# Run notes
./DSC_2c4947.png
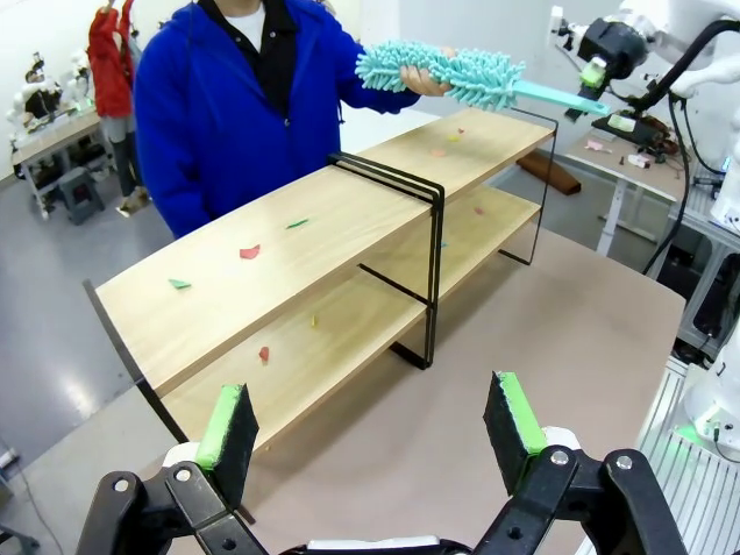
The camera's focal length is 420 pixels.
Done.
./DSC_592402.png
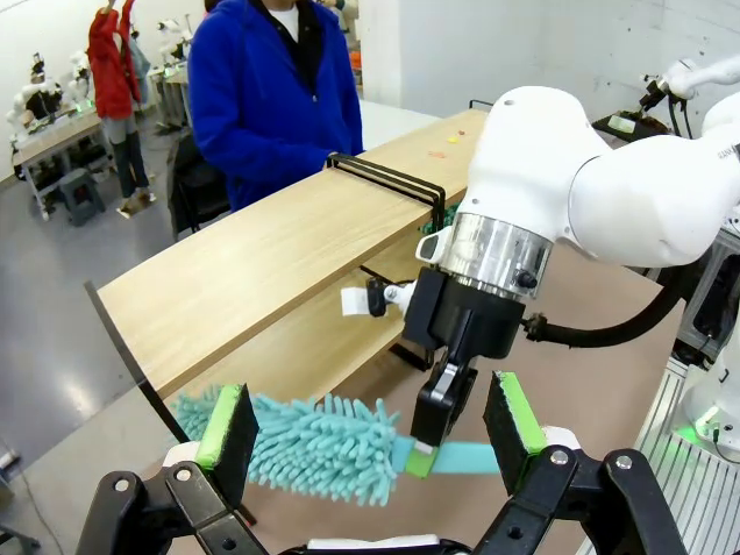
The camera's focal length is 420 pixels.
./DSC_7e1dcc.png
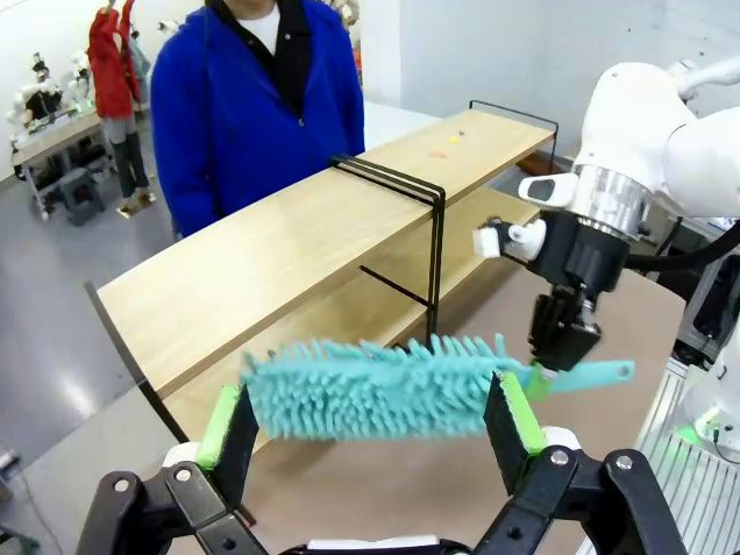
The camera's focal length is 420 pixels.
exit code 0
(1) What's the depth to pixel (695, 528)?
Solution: 0.54 meters
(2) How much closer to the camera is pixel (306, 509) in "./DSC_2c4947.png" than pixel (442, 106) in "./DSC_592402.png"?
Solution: 1.77 meters
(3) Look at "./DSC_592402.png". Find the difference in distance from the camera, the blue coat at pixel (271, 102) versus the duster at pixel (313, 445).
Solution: 0.44 meters
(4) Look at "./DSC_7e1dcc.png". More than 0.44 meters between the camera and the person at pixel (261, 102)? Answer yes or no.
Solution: yes
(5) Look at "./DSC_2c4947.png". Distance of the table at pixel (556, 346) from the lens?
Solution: 0.77 meters
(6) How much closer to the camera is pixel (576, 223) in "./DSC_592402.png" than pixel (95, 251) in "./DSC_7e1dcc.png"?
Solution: 2.28 meters
